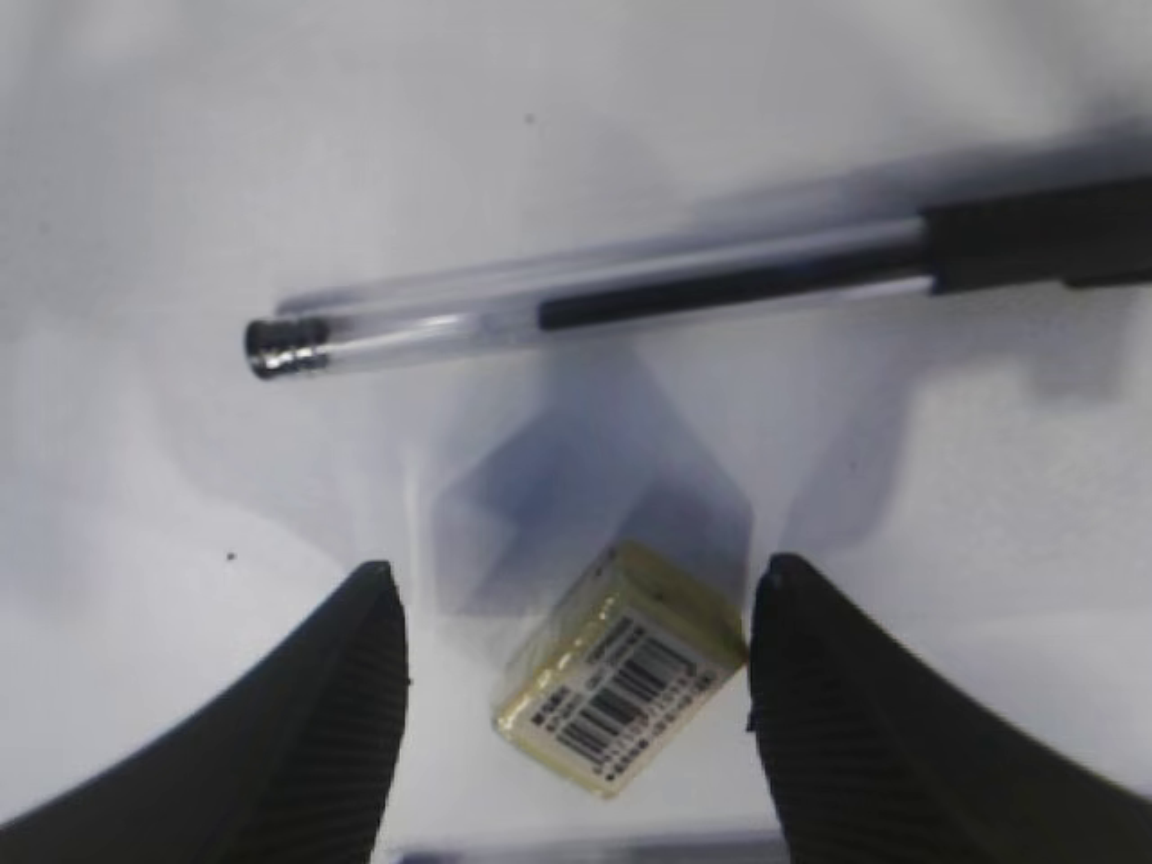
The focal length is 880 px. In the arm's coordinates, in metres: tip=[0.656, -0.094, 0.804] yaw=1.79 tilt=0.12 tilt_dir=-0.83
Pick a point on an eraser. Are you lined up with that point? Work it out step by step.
Eraser: pixel (618, 668)
Where the gripper would land: (571, 581)
Gap right in the picture ≈ 0.007 m
Gap up in the picture ≈ -0.010 m
Picture right, in the arm's axes = (cos(yaw), sin(yaw)) = (cos(1.79), sin(1.79)) = (-0.217, 0.976)
Picture up, in the arm's axes = (-sin(yaw), cos(yaw)) = (-0.976, -0.217)
Move = gap right × picture right + gap up × picture up = 0.007 × (-0.217, 0.976) + (-0.010) × (-0.976, -0.217) = (0.008, 0.009) m
New position = tip + move = (0.656, -0.094) + (0.008, 0.009) = (0.664, -0.085) m
Length of the move = √(0.008² + 0.009²) = 0.012 m
Lined up (within 0.02 m)? 0.012 < 0.02, so yes
